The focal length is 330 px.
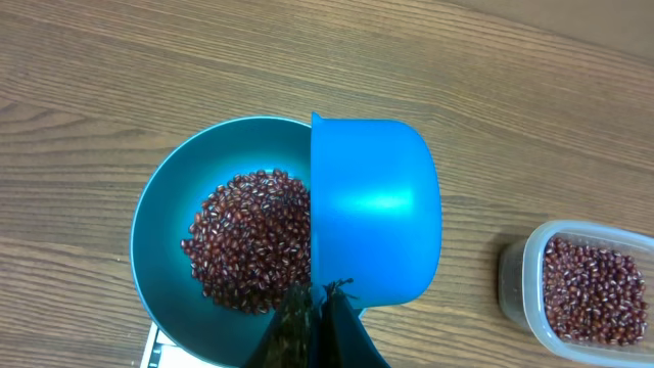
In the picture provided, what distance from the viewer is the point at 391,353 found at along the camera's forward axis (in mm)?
313

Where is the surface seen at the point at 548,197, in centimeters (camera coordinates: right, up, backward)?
(26.1, -1.8, -38.3)

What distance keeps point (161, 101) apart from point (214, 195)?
129 millimetres

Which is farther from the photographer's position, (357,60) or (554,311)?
(357,60)

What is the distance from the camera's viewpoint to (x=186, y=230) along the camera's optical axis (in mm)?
263

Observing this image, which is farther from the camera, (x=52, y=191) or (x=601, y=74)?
(x=601, y=74)

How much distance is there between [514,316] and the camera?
0.318m

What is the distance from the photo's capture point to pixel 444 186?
363 mm

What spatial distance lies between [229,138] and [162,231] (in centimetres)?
8.2

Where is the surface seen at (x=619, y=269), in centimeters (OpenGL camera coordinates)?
(29.4, -8.6, -32.7)

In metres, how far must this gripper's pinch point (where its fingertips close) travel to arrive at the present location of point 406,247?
0.031

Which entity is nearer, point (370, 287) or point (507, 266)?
point (370, 287)

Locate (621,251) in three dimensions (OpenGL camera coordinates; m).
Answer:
(0.300, -0.070, -0.331)

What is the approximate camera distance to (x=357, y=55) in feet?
1.252

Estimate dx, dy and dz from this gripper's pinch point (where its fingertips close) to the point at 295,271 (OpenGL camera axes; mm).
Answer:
(-23, -37, -174)

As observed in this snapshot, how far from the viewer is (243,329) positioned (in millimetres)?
242

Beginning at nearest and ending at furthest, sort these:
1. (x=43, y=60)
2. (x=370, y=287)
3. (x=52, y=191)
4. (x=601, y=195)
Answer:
(x=370, y=287), (x=52, y=191), (x=43, y=60), (x=601, y=195)

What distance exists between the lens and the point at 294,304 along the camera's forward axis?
3.04 inches

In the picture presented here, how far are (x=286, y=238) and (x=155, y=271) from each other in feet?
0.321

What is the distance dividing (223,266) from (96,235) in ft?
0.421

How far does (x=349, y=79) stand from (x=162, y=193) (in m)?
0.236

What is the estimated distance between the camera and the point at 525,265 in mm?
286

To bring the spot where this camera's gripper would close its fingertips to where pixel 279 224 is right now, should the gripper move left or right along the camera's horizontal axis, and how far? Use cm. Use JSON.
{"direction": "left", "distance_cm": 3.7}

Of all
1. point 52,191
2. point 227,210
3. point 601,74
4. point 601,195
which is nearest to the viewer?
point 227,210

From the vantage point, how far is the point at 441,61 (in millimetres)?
400

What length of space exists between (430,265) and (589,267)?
12.84 inches

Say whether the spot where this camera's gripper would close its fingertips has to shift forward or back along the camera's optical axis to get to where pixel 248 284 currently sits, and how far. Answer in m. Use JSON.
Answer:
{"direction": "forward", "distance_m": 0.165}
